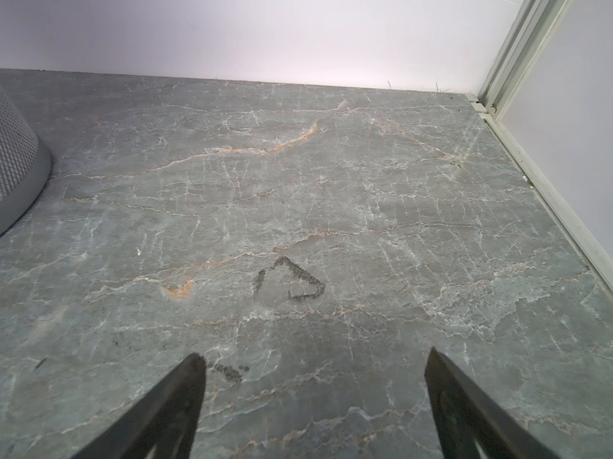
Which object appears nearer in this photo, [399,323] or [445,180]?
[399,323]

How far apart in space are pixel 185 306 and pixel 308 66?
35.9 centimetres

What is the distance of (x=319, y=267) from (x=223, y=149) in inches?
6.49

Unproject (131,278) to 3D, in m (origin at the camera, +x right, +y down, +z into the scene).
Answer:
(-0.122, 0.032, 0.186)

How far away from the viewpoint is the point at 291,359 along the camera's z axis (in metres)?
0.157

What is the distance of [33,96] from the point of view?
1.076 feet

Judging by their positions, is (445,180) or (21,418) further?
(445,180)

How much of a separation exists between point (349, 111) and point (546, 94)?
257 millimetres

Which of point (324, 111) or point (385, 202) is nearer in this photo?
point (385, 202)

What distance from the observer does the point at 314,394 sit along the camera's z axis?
14.6 centimetres

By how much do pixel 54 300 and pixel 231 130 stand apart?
208mm

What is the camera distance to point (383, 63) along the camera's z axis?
0.378 m

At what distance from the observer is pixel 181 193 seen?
0.235 meters

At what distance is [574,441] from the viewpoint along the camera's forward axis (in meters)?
0.134

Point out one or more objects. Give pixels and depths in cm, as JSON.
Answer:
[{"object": "dark triangular scuff", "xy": [289, 282], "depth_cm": 18.6}]

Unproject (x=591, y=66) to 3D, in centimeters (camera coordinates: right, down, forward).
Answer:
(31.3, -16.7, 26.5)

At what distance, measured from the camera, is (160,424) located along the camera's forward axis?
7.5 cm

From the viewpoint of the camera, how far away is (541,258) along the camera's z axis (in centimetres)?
20.0
